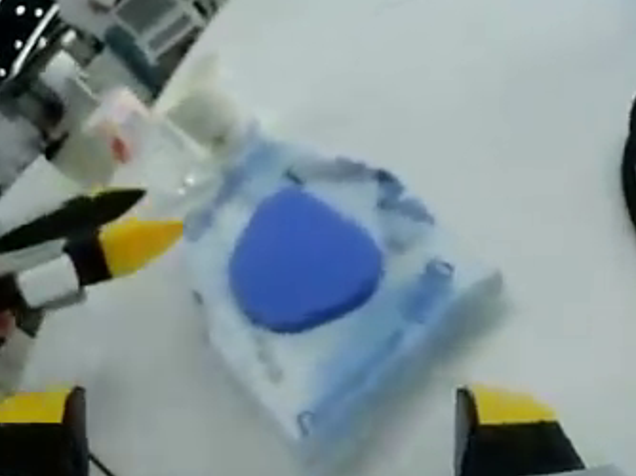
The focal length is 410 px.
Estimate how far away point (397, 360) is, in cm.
13.6
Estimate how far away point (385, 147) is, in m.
0.240
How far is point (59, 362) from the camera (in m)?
0.351
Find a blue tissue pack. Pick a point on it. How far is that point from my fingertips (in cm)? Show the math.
Where the fingertips would meet: pixel (302, 380), depth ≈ 12.8 cm
Blue tissue pack: pixel (324, 377), depth ≈ 16.0 cm
Forward = object depth - fingertip depth = 16.0 - 12.8 = 3.2 cm
Right of the fingertips ≈ 1.2 cm
Down from the fingertips ≈ 1.3 cm
Straight-line distance = sqrt(forward^2 + right^2 + down^2) = sqrt(3.2^2 + 1.2^2 + 1.3^2) = 3.7 cm
